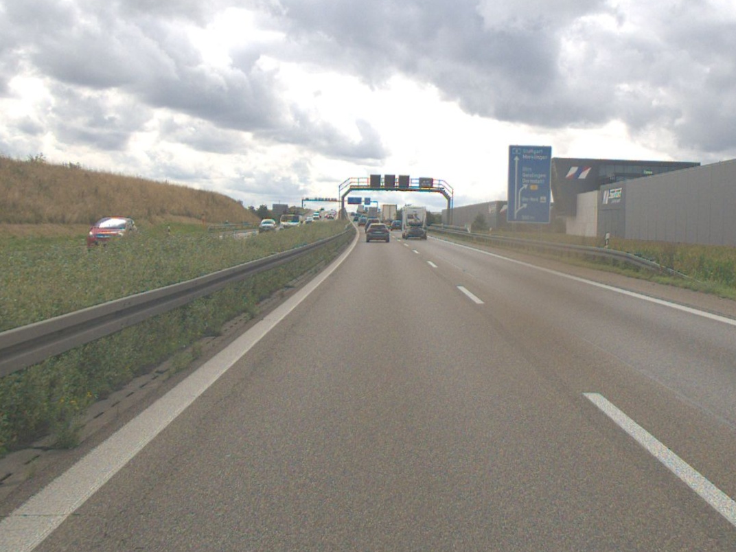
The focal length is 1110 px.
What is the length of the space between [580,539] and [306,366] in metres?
6.90

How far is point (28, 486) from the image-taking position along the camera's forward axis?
6728 mm

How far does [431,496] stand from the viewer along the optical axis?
6416 millimetres

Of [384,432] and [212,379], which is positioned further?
[212,379]

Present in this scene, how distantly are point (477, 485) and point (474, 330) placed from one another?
389 inches

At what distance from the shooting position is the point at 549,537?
5.52m

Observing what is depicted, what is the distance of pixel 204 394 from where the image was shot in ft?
33.5

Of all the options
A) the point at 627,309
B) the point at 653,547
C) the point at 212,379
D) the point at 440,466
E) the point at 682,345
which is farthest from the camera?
the point at 627,309

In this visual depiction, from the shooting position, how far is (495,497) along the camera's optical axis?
6339 millimetres

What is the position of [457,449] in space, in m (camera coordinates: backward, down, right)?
(-7.78, 1.15, 0.63)

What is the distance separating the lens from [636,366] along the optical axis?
40.3 ft

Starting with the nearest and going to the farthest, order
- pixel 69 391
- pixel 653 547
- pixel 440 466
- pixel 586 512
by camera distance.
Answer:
1. pixel 653 547
2. pixel 586 512
3. pixel 440 466
4. pixel 69 391

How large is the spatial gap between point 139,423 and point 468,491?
10.5 ft

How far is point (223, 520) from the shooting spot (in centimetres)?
586

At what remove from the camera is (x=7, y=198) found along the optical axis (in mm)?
70927

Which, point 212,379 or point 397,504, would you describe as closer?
point 397,504

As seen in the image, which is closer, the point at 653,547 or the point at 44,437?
the point at 653,547

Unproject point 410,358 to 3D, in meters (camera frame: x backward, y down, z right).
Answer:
(-12.95, 0.91, 0.50)

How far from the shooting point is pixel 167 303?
1343cm

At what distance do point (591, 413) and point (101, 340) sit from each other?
14.6ft

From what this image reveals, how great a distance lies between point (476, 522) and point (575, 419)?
10.4 feet

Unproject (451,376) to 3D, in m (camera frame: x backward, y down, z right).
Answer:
(-11.38, 0.98, 0.86)

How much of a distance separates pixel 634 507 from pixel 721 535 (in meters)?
0.58
